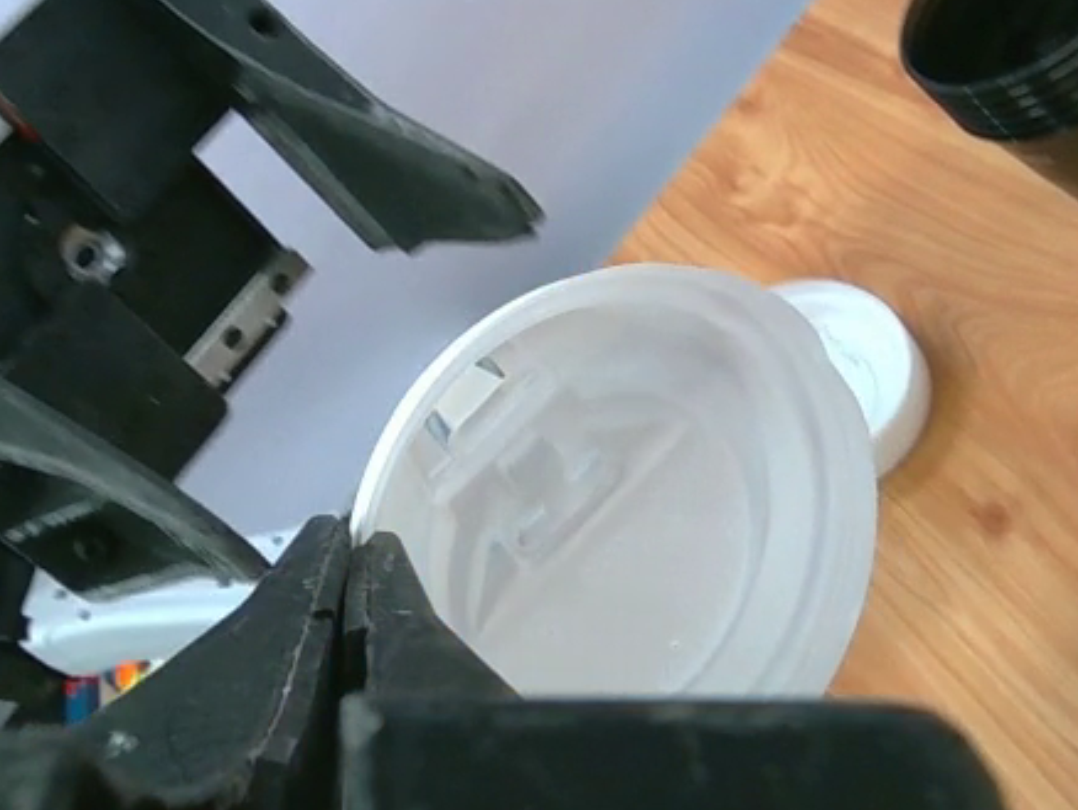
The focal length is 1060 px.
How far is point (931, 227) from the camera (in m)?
0.496
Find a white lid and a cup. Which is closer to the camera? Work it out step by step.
White lid: at (865, 338), depth ≈ 45.0 cm
Cup: at (1076, 48), depth ≈ 32.0 cm
Compare the depths: 32.0 < 45.0
Answer: cup
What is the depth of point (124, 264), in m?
0.268
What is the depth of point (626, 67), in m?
0.709
